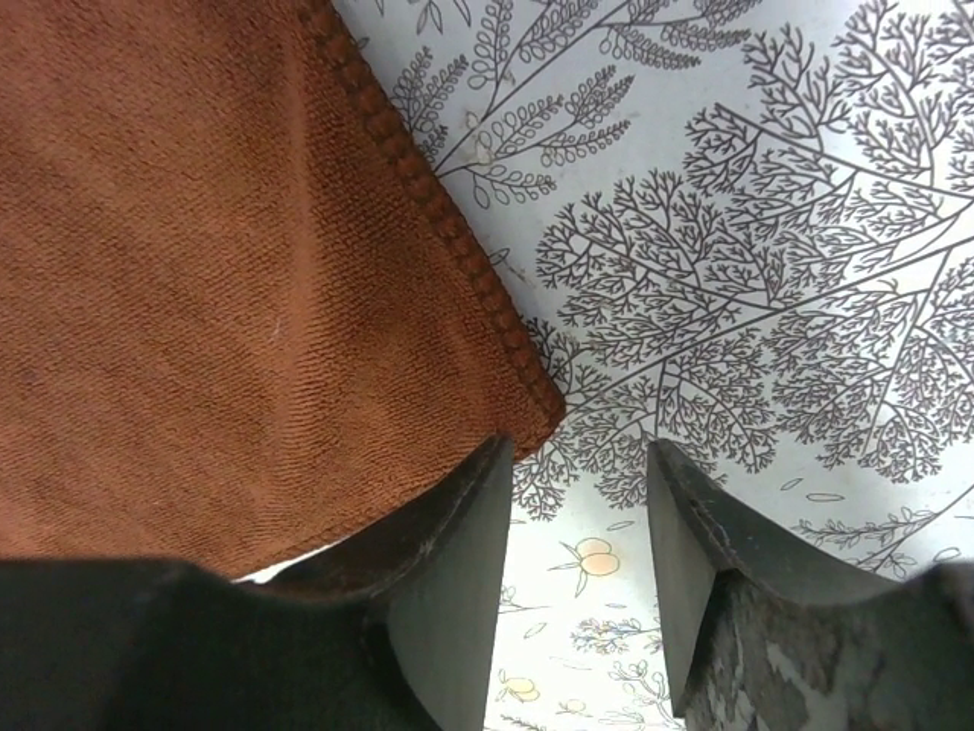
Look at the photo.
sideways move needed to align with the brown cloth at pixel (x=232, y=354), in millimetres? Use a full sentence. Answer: The arm's lateral step to align the jaws with the brown cloth at pixel (x=232, y=354) is 83 mm left.
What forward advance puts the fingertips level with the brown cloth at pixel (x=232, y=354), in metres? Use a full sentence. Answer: In the gripper's forward direction, the gap from the tips to the brown cloth at pixel (x=232, y=354) measures 0.021 m.
